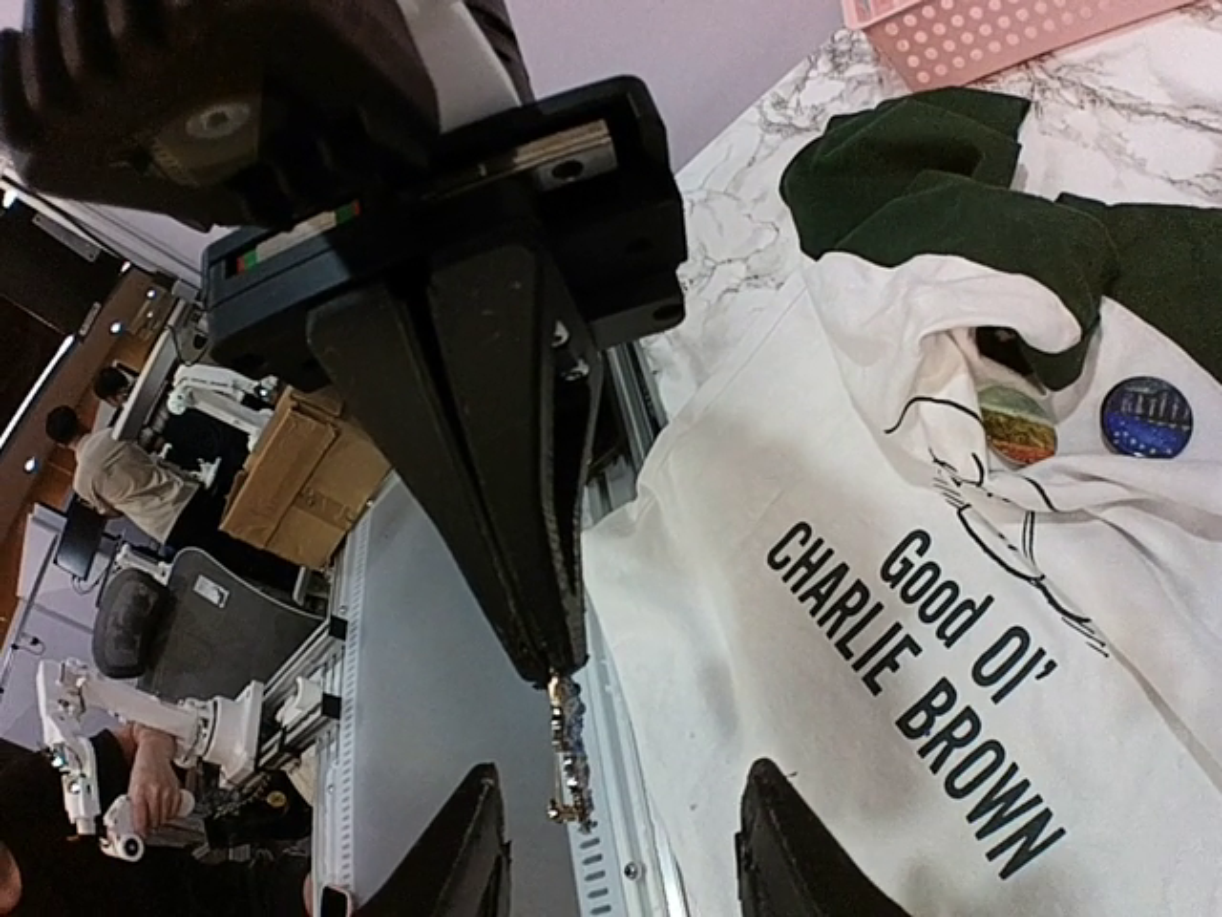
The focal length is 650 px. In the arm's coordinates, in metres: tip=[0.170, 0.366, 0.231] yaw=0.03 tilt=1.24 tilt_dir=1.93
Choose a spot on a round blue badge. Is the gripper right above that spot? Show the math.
Round blue badge: pixel (1148, 411)
Going straight down, the gripper lands at: (974, 809)
Gap right in the picture ≈ 0.127 m
Gap up in the picture ≈ 0.125 m
Picture right, in the arm's axes = (cos(yaw), sin(yaw)) = (cos(0.03), sin(0.03)) = (1.000, 0.030)
Picture up, in the arm's axes = (-sin(yaw), cos(yaw)) = (-0.030, 1.000)
Move = gap right × picture right + gap up × picture up = 0.127 × (1.000, 0.030) + 0.125 × (-0.030, 1.000) = (0.123, 0.129) m
Target = tip + move = (0.170, 0.366) + (0.123, 0.129) = (0.293, 0.495) m
Length of the move = √(0.123² + 0.129²) = 0.178 m
Lined up (within 0.02 m)? 0.178 ≥ 0.02, so no
